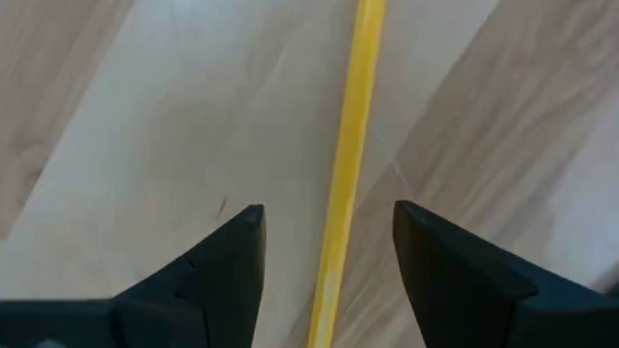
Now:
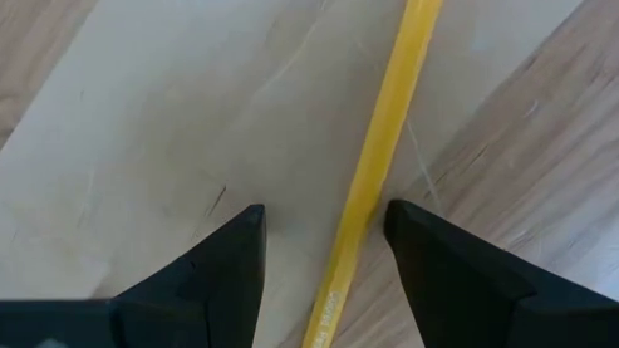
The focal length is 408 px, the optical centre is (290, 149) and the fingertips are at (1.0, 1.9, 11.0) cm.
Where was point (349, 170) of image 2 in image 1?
[329, 171]
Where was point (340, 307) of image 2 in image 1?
[337, 294]
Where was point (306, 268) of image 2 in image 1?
[304, 259]
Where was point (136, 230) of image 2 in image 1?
[153, 246]
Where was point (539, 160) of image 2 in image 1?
[484, 141]
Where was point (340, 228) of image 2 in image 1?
[327, 223]
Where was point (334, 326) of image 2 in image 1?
[333, 313]
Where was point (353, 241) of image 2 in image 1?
[339, 234]
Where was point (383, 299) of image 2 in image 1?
[371, 282]
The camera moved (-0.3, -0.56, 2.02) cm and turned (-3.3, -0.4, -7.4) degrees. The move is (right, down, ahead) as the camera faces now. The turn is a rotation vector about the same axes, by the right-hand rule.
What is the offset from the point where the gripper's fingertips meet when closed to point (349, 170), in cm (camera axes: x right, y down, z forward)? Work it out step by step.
Same point in image 1: (329, 171)
Lens distortion: small
Without the rotation = (329, 171) rotated by (3.3, 0.4, 7.4) degrees = (330, 153)
Parallax in x = 330 - 349 = -19 px
Pixels from centre = 330 - 290 = 40 px
Depth = (focal length * move right - pixels from centre * move ahead) / parallax = (408 * (-0.3) - 40 * 2.02) / (-19) = (-122.4 - 80.8) / (-19) = -203.2 / (-19) = 10.7 cm
Right of the camera = (x - centre x) * depth / focal length = (349 - 290) * 10.7 / 408 = 1.5 cm
Down from the camera = (y - centre y) * depth / focal length = (170 - 149) * 10.7 / 408 = 0.6 cm
From the fingertips = (right, down, depth) - fingertips = (1.5, 0.6, 10.7) - (1.0, 1.9, 11.0) = (0.5, -1.3, -0.3) cm
Would the fingertips close on that exact spot? maybe
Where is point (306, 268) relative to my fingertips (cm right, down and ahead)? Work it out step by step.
Same point in image 1: (304, 259)
Lens distortion: small
Without the rotation = (304, 259) rotated by (3.3, 0.4, 7.4) degrees = (294, 235)
Parallax in y = 235 - 268 = -33 px
Pixels from centre = 235 - 149 = 86 px
Depth = (focal length * move down - pixels from centre * move ahead) / parallax = (408 * (-0.56) - 86 * 2.02) / (-33) = (-228.48 - 173.72) / (-33) = -402.2 / (-33) = 12.2 cm
Right of the camera = (x - centre x) * depth / focal length = (306 - 290) * 12.2 / 408 = 0.5 cm
Down from the camera = (y - centre y) * depth / focal length = (268 - 149) * 12.2 / 408 = 3.6 cm
From the fingertips = (right, down, depth) - fingertips = (0.5, 3.6, 12.2) - (1.0, 1.9, 11.0) = (-0.5, 1.7, 1.2) cm
Would the fingertips close on that exact spot? no
